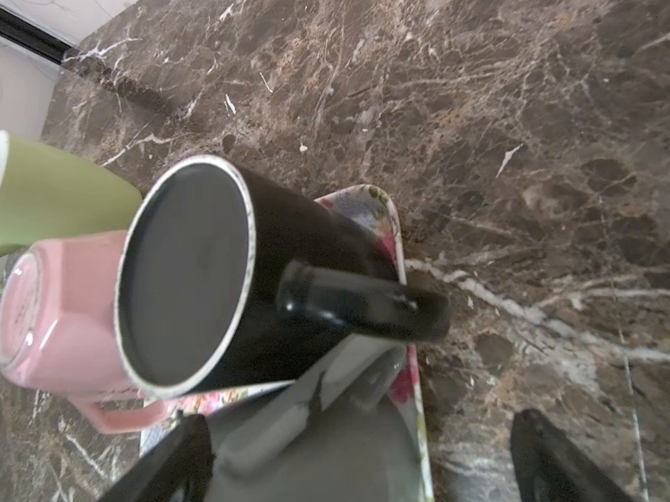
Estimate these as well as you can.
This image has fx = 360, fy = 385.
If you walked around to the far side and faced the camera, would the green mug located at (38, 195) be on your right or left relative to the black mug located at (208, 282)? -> right
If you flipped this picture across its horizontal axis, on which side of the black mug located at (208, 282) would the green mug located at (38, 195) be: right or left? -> left
